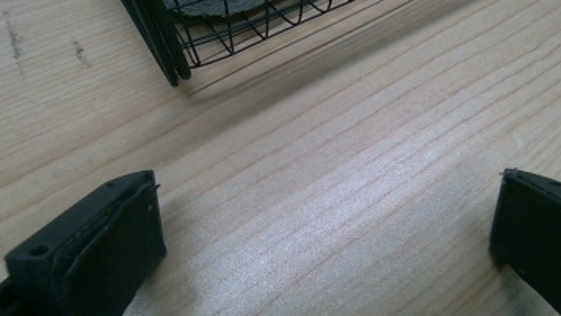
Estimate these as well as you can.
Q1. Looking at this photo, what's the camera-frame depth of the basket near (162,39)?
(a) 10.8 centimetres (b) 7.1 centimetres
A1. a

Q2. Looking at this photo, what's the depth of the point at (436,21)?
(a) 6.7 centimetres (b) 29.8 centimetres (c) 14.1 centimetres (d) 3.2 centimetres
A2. c

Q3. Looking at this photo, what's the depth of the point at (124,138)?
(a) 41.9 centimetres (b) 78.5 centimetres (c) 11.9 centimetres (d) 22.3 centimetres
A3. c

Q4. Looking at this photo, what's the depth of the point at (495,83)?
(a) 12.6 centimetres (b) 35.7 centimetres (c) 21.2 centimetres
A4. a

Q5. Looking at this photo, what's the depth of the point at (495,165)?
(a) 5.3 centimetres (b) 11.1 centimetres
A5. b

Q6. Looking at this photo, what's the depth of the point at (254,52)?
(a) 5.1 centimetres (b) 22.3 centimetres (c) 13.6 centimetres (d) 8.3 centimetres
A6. c

